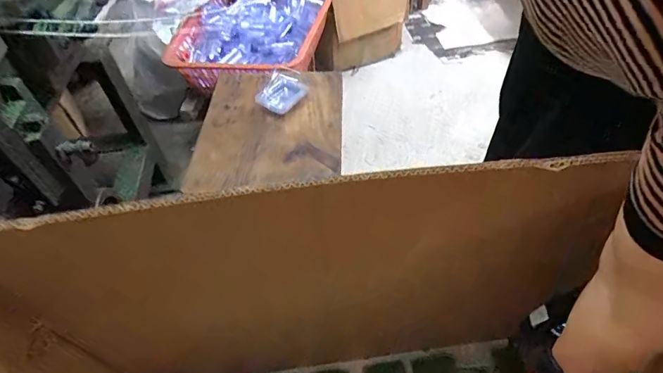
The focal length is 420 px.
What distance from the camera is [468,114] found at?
1.507 metres

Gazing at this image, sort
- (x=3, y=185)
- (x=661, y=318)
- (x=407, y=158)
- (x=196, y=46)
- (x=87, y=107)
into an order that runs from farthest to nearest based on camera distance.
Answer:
(x=87, y=107) → (x=407, y=158) → (x=196, y=46) → (x=3, y=185) → (x=661, y=318)

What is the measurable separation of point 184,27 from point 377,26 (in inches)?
25.87

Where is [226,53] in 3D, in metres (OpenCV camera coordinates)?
(-0.309, -0.394, 1.238)

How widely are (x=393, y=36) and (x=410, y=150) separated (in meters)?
0.540

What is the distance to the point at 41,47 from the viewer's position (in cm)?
74.4

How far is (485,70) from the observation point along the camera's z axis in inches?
65.87

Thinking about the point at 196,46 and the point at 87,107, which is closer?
the point at 196,46

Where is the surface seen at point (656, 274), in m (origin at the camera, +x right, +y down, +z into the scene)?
(0.211, 0.057, 0.272)

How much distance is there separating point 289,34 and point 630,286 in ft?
3.900

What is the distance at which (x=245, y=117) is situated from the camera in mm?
784

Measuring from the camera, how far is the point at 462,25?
2.096 m

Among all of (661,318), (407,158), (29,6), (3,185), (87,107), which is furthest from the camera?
(87,107)

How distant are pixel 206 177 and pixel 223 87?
9.59 inches

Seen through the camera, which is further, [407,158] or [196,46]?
[407,158]

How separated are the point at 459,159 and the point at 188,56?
89.1 cm

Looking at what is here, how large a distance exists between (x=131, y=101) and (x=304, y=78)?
0.566 meters

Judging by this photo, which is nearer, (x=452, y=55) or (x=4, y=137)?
(x=4, y=137)

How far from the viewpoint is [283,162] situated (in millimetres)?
690

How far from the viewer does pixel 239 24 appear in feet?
4.164

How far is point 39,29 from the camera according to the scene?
58.1cm

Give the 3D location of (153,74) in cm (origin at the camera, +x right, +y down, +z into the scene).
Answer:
(-65.5, -41.0, 153.9)

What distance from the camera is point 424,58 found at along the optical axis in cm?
172.9
